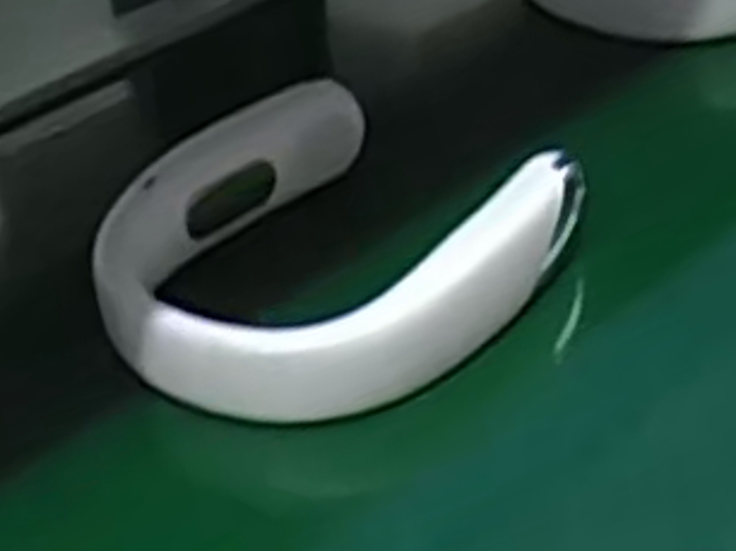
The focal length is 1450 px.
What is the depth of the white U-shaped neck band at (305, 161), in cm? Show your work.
Endpoints: (91, 253), (565, 250)
Actual size ≈ 21.2 cm
Size in pixels = sqrt((565 - 91)^2 + (253 - 250)^2) = 474 px
Depth = focal length * actual size / size in pixels = 1450 * 21.2 / 474 = 64.9 cm
